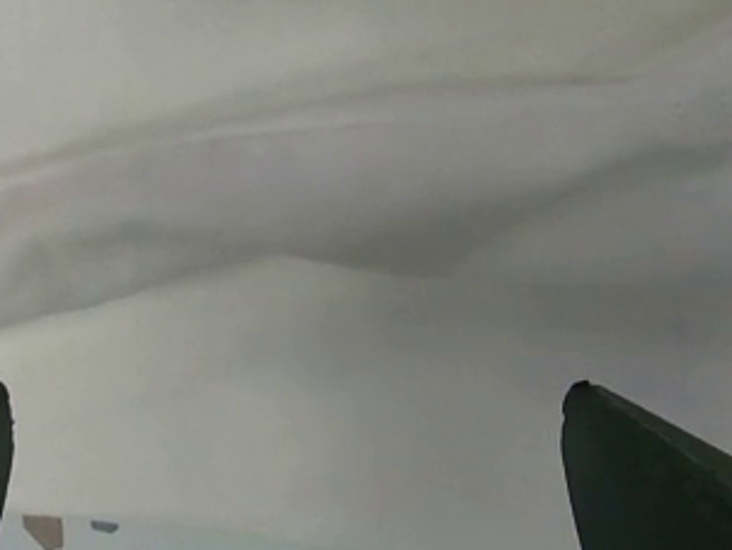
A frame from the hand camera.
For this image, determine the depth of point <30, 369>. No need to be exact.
The camera is 22 centimeters from point <30, 369>.

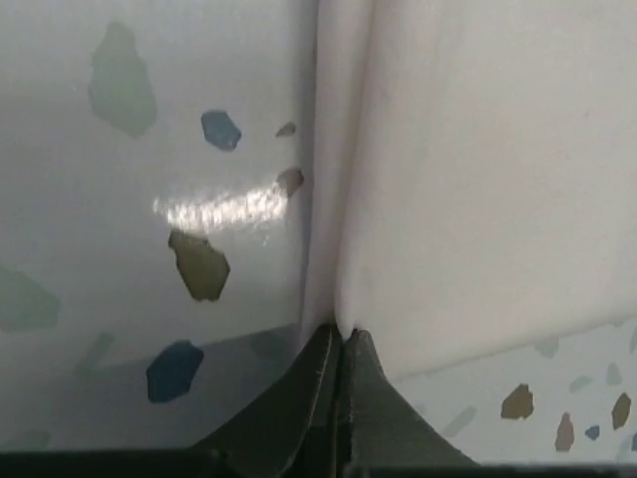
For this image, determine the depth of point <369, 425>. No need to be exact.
The camera is 8 centimeters from point <369, 425>.

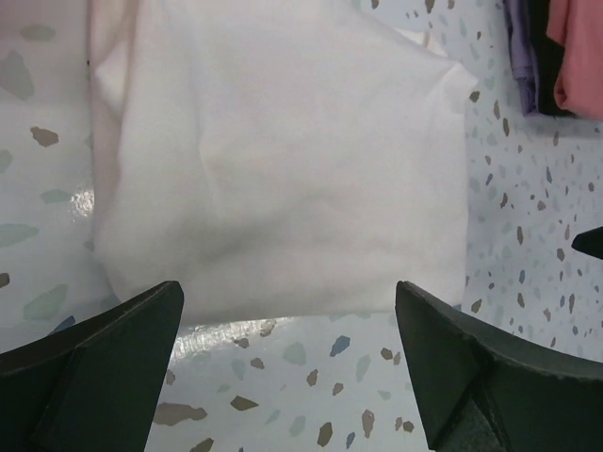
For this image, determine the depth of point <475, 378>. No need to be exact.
The camera is 8 centimeters from point <475, 378>.

